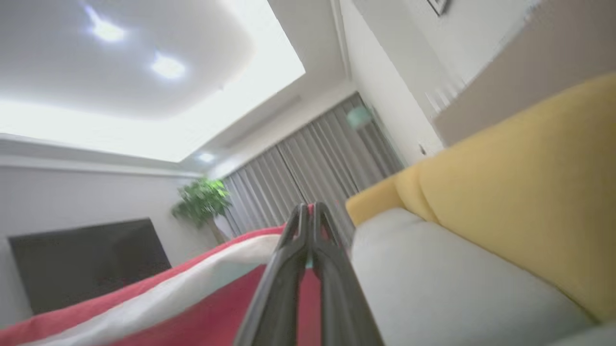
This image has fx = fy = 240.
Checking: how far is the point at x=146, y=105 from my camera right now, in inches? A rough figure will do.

96 inches

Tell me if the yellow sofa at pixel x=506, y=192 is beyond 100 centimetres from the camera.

no

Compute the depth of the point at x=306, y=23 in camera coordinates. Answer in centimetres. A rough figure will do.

233 centimetres

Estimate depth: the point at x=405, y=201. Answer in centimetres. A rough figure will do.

228 centimetres

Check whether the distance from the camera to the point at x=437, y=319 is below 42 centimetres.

no

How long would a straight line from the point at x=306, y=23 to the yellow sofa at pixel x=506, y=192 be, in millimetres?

2511 millimetres

